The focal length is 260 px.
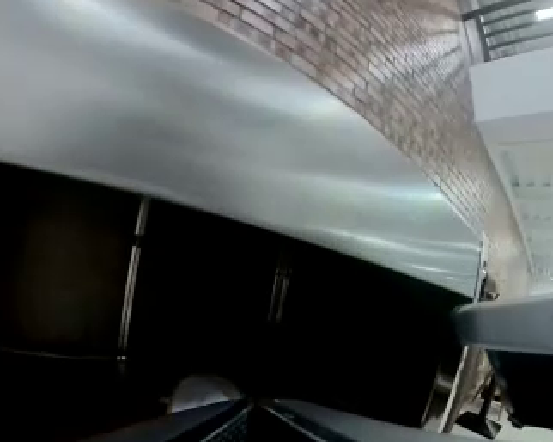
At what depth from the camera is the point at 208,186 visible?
94 millimetres

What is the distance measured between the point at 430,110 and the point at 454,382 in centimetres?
156.2

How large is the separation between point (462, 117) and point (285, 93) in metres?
2.344

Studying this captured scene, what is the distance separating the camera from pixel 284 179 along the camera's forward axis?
11.5cm

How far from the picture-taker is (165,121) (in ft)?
0.281

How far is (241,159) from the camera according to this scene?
103 millimetres

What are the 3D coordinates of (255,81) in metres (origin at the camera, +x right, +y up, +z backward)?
(-0.008, 0.060, -0.109)

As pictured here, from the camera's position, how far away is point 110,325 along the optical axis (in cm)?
40.1

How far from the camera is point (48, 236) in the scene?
0.354 m

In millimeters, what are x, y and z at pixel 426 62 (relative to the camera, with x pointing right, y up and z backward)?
(939, 1017, -1466)

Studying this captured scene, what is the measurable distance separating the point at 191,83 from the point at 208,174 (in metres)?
0.036

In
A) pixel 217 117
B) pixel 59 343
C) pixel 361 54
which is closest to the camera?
pixel 217 117

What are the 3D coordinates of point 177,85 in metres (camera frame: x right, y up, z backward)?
(-0.035, 0.051, -0.089)

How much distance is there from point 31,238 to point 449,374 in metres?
0.714

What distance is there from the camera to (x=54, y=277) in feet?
1.154

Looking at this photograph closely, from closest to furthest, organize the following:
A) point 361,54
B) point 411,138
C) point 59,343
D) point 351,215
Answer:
point 351,215 < point 59,343 < point 361,54 < point 411,138

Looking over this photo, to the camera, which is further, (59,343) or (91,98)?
(59,343)

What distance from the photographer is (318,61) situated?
2.912ft

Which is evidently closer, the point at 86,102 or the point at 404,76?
the point at 86,102

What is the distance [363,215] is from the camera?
0.484 ft

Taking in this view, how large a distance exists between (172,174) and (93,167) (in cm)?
2.6

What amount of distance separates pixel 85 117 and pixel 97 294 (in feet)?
1.478

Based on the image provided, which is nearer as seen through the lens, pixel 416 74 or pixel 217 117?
pixel 217 117
